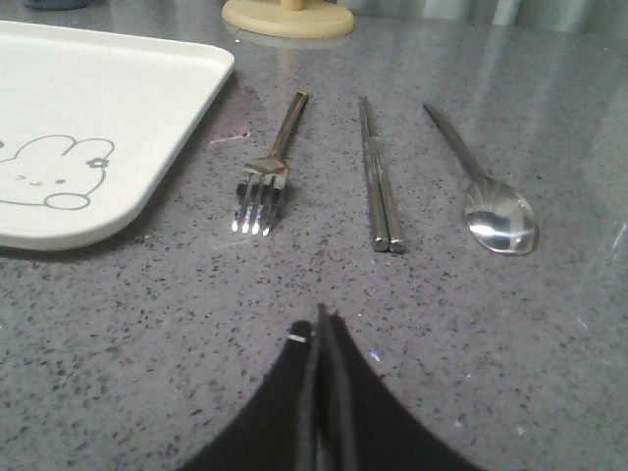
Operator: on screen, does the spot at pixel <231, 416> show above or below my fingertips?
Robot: Below
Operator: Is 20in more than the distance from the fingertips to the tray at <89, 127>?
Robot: Yep
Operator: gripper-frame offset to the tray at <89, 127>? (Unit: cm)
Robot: Left by 13.7cm / up by 2.3cm / forward by 19.6cm
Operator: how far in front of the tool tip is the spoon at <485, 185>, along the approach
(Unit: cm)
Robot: Approx. 16.0cm
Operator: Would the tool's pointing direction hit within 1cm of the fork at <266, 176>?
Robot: Nope
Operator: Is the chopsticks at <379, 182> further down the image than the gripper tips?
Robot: Nope
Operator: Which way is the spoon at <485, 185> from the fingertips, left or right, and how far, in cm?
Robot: Right by 9.2cm
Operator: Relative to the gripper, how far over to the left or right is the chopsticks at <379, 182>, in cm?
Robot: Right by 3.3cm
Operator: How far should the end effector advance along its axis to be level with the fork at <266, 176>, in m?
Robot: Approx. 0.127m
